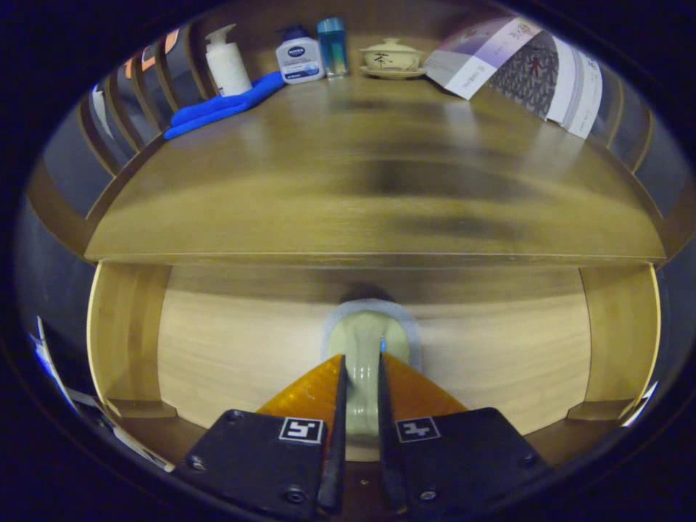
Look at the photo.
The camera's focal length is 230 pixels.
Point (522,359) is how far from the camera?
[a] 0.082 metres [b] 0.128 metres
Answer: [b]
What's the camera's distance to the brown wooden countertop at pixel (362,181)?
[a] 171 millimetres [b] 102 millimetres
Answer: [b]
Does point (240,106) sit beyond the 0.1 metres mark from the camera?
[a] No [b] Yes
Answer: [b]
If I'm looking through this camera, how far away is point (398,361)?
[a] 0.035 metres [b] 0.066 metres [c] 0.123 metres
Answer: [c]
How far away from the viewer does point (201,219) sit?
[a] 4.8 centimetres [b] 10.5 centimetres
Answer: [b]
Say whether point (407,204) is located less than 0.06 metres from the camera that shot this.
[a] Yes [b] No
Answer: [b]
